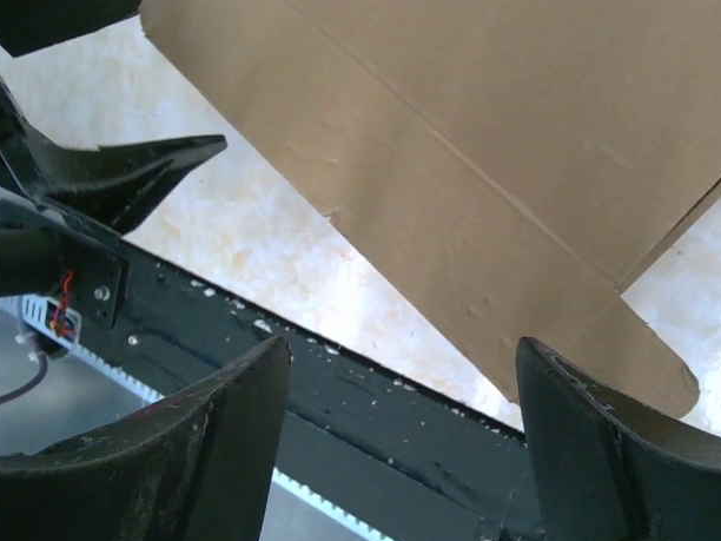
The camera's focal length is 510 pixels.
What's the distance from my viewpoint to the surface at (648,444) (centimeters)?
6.8 centimetres
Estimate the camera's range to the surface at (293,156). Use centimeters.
23.6 centimetres
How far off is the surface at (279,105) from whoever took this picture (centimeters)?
24.0 centimetres
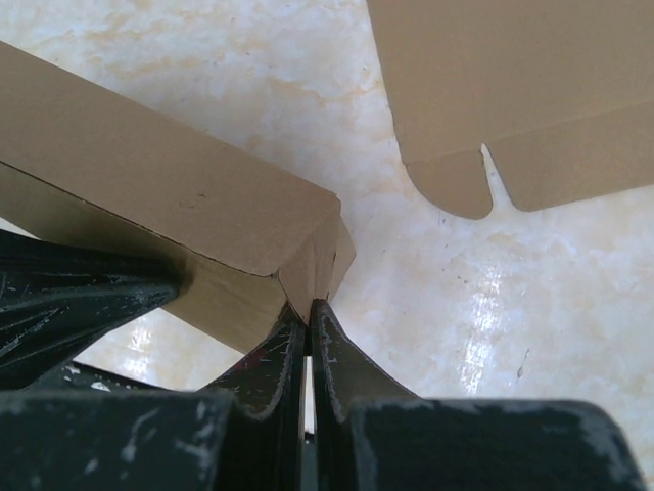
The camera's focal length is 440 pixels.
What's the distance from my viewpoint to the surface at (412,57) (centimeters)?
33.6 centimetres
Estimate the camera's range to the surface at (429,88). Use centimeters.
33.3 centimetres
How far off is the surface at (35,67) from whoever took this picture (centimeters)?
15.1 centimetres
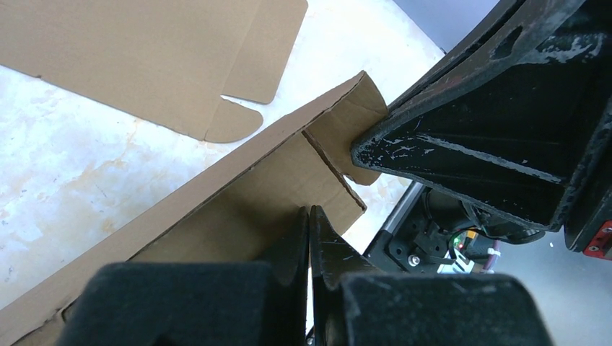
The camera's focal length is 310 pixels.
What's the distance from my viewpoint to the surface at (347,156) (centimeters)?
14.9 centimetres
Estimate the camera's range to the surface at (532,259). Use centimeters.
44.7 centimetres
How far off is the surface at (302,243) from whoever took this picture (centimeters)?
9.9 centimetres
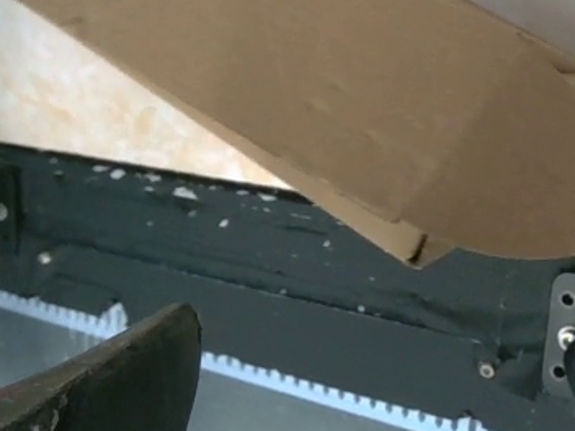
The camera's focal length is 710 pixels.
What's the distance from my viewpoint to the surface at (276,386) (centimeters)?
47.2 centimetres
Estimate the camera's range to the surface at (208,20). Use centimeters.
19.8 centimetres
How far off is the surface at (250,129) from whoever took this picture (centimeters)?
18.5 centimetres
